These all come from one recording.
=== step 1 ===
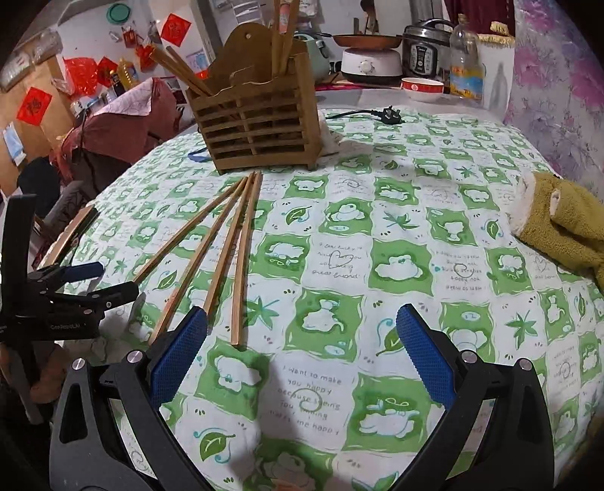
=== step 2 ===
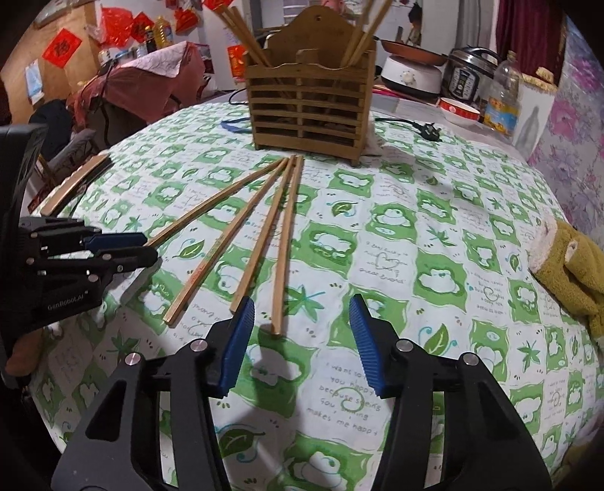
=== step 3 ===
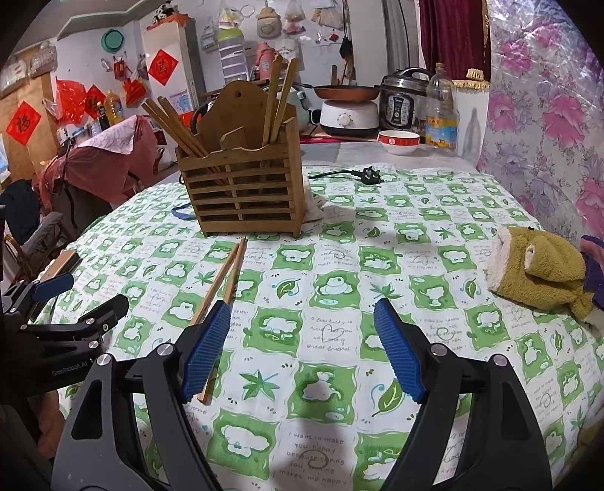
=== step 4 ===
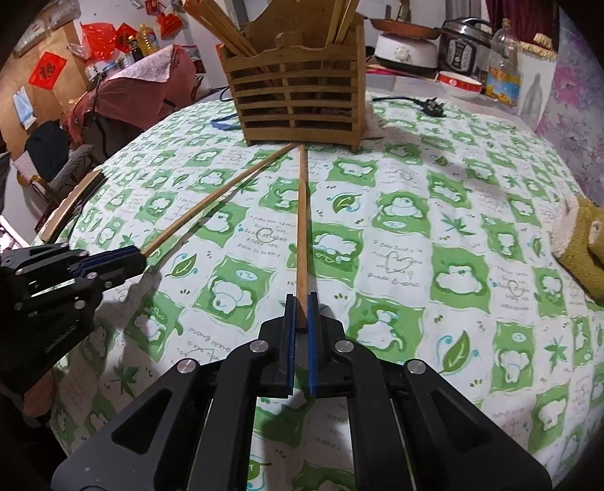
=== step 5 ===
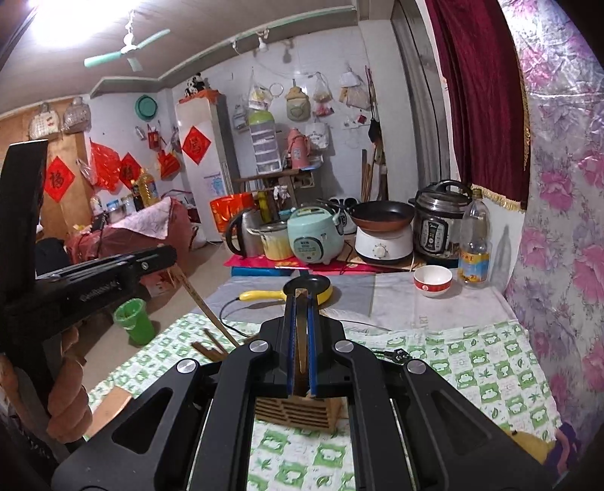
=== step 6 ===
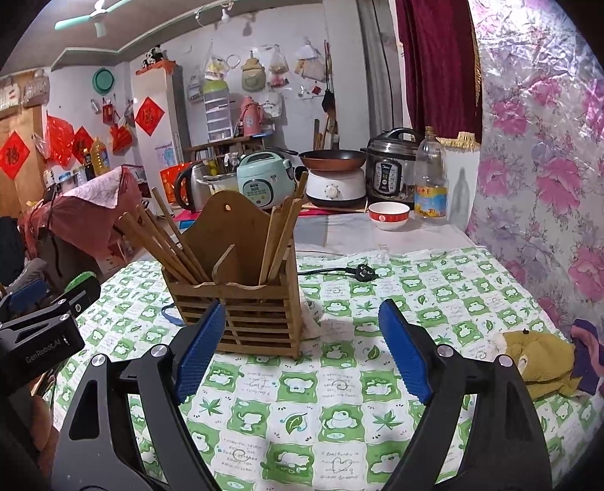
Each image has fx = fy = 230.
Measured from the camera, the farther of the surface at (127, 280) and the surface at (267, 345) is the surface at (127, 280).
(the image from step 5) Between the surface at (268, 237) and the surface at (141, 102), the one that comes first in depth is the surface at (268, 237).
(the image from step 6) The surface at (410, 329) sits 9 centimeters from the camera.
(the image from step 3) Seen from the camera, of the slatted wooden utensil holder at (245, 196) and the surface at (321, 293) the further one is the slatted wooden utensil holder at (245, 196).
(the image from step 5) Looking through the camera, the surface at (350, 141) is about 214 centimeters away.
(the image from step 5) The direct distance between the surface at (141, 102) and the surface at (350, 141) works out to 265 centimeters.
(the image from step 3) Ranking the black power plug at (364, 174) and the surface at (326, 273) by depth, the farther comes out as the black power plug at (364, 174).
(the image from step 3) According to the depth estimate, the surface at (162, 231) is 33 centimeters from the camera.
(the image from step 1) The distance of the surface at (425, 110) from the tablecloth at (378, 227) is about 39 centimeters.
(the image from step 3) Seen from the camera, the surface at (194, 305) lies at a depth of 21 centimeters.
